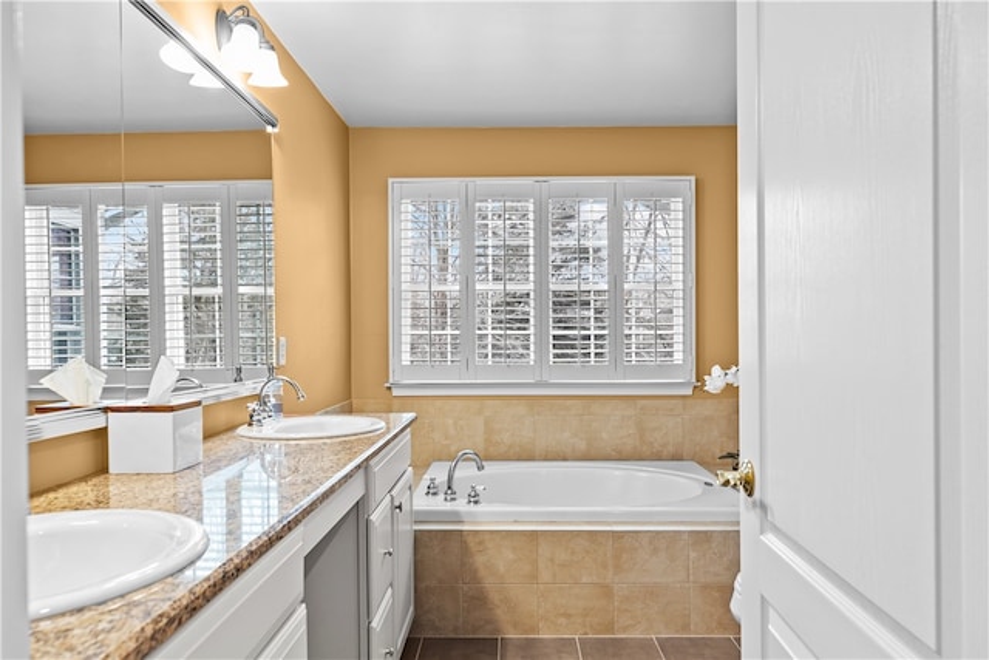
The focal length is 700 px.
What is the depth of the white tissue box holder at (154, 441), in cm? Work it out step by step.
Endpoints: (107, 437), (203, 437)
Physical span ≈ 22.3 cm
Span in the image = 203 − 107 = 96 px
Distance from the camera = focal length × physical span ÷ span in the image = 700 × 22.3 ÷ 96 = 162.6 cm
